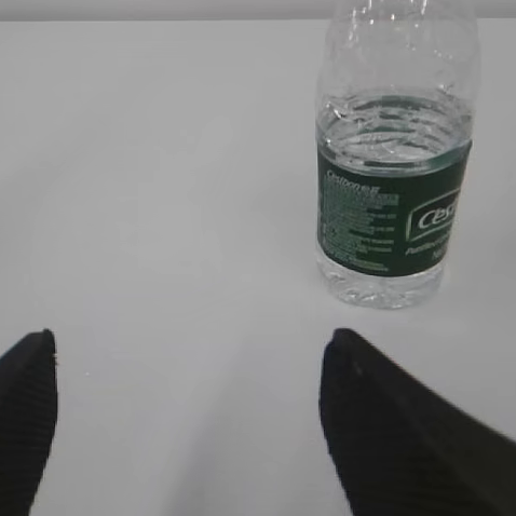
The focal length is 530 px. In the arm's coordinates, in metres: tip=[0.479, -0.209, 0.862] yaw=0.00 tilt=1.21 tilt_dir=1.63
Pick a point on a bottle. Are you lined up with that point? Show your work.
Bottle: at (393, 182)
Going straight down, the gripper lands at: (224, 509)
Gap right in the picture ≈ 0.078 m
Gap up in the picture ≈ 0.089 m
Picture right, in the arm's axes = (cos(yaw), sin(yaw)) = (cos(0.00), sin(0.00)) = (1.000, 0.000)
Picture up, in the arm's axes = (-sin(yaw), cos(yaw)) = (0.000, 1.000)
Move = gap right * picture right + gap up * picture up = 0.078 * (1.000, 0.000) + 0.089 * (0.000, 1.000) = (0.078, 0.089) m
Target = tip + move = (0.479, -0.209) + (0.078, 0.089) = (0.557, -0.120) m
Length of the move = sqrt(0.078^2 + 0.089^2) = 0.118 m
Lined up (within 0.02 m)? 0.118 >= 0.02, so no
